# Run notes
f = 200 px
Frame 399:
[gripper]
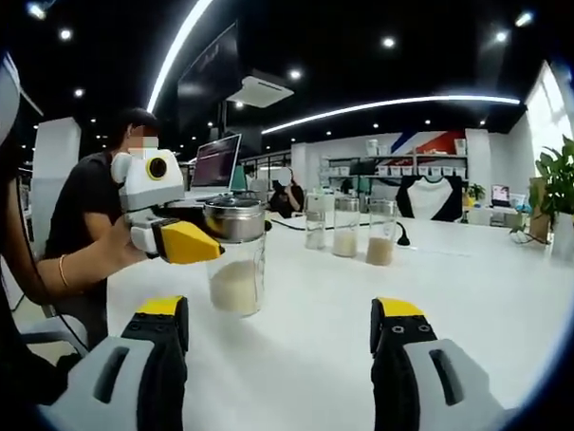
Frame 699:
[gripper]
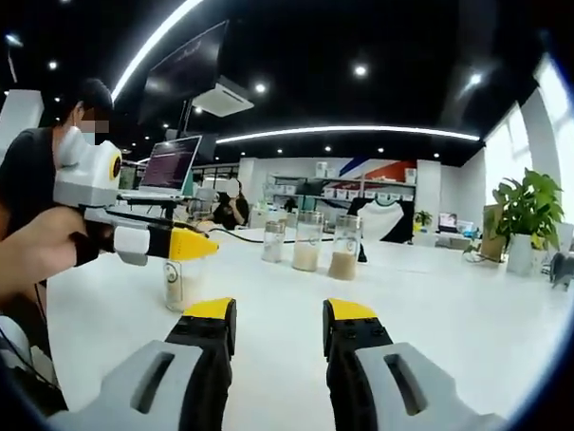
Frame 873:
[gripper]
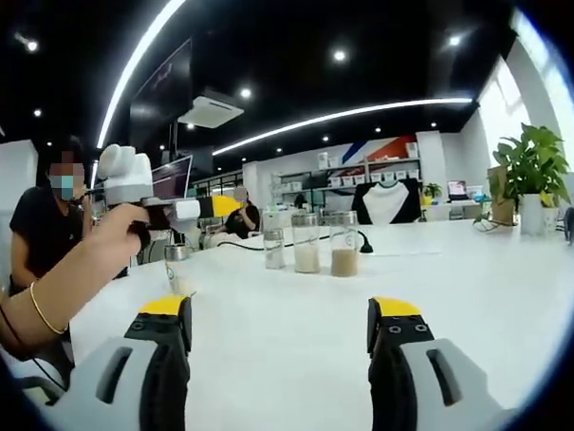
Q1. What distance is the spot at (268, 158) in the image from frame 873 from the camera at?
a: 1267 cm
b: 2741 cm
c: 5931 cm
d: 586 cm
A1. d

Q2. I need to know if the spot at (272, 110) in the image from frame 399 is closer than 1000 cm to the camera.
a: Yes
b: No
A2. a

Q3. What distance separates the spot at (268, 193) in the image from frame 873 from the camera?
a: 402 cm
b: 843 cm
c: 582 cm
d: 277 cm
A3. c

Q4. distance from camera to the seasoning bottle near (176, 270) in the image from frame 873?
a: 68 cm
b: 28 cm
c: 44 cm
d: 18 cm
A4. b

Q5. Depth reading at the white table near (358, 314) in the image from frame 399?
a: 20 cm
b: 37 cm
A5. a

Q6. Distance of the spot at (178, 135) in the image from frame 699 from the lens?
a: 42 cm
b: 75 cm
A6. b

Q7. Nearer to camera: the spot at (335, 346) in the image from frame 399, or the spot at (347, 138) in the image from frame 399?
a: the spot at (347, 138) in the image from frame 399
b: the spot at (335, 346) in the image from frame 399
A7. b

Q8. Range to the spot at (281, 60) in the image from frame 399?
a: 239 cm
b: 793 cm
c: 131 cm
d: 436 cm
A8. a

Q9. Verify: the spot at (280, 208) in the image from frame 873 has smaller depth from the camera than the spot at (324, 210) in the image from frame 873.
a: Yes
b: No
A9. a

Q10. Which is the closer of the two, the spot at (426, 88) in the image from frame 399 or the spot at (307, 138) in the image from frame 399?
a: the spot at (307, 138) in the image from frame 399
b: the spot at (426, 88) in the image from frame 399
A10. b

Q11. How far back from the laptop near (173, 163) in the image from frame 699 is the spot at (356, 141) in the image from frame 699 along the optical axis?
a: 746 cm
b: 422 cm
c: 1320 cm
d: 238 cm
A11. b

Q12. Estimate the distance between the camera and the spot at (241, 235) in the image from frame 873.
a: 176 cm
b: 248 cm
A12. b

